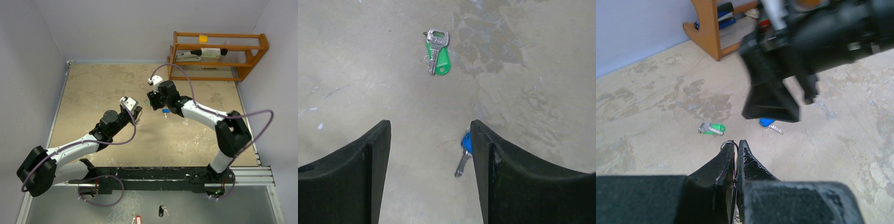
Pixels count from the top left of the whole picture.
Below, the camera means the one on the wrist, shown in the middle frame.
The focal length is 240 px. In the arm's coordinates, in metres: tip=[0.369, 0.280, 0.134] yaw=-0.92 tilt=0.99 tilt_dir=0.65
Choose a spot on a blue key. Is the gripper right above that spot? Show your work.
Blue key: pixel (465, 145)
Spot straight below the gripper: (432, 124)
Offset right in the image ~ 0.037 m
Offset up in the image ~ -0.023 m
Image right, in the arm's axes = (cos(yaw), sin(yaw)) = (cos(-0.92), sin(-0.92)) = (0.606, -0.796)
Image up, in the arm's axes = (-sin(yaw), cos(yaw)) = (0.796, 0.606)
Move = offset right * image right + offset up * image up = 0.037 * (0.606, -0.796) + (-0.023) * (0.796, 0.606) = (0.004, -0.043) m
New position = tip + move = (0.369, 0.280) + (0.004, -0.043) = (0.373, 0.237) m
Distance to move = sqrt(0.004**2 + (-0.043)**2) = 0.043 m
Lined up (within 0.02 m)? 0.043 >= 0.02, so no
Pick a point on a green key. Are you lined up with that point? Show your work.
Green key: pixel (439, 56)
Spot straight below the gripper: (432, 124)
Offset right in the image ~ 0.009 m
Offset up in the image ~ 0.078 m
Image right, in the arm's axes = (cos(yaw), sin(yaw)) = (cos(-0.92), sin(-0.92)) = (0.606, -0.796)
Image up, in the arm's axes = (-sin(yaw), cos(yaw)) = (0.796, 0.606)
Move = offset right * image right + offset up * image up = 0.009 * (0.606, -0.796) + 0.078 * (0.796, 0.606) = (0.068, 0.040) m
New position = tip + move = (0.369, 0.280) + (0.068, 0.040) = (0.437, 0.320) m
Distance to move = sqrt(0.068**2 + 0.040**2) = 0.079 m
Lined up (within 0.02 m)? 0.079 >= 0.02, so no
